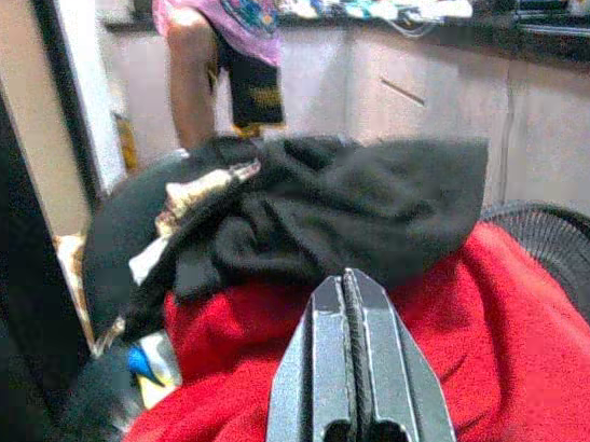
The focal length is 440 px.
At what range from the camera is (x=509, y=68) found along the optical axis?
0.868 metres

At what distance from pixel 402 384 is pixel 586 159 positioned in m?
0.785

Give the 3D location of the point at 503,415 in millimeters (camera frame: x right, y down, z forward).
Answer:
(86, 80, 177)

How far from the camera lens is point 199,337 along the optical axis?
0.709ft

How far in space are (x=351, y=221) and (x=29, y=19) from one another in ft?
3.089

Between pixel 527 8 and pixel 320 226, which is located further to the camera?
pixel 527 8

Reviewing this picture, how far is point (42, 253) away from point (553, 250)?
0.648m

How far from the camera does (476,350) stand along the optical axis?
7.37 inches

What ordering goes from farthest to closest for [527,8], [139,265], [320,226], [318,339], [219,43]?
[219,43] > [527,8] > [139,265] > [320,226] > [318,339]

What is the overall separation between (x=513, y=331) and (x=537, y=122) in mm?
744

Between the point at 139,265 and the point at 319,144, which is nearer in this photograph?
the point at 319,144

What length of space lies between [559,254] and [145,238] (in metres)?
0.569

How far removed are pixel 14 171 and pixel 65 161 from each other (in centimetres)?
66.2

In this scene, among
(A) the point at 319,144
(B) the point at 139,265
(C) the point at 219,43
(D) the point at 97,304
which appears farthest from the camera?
(C) the point at 219,43

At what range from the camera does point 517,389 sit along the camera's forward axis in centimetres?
17.9

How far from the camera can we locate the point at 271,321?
0.676 ft

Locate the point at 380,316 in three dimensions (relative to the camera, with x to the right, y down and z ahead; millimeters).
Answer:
(16, 19, 84)

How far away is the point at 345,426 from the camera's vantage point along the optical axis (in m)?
0.068

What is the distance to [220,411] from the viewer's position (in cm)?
19.3

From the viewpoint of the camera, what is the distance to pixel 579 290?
2.087 feet

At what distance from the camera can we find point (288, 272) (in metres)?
0.179

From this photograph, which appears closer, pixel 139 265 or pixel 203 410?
pixel 203 410

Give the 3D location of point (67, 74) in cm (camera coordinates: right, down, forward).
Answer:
(-48.9, -31.4, 92.7)
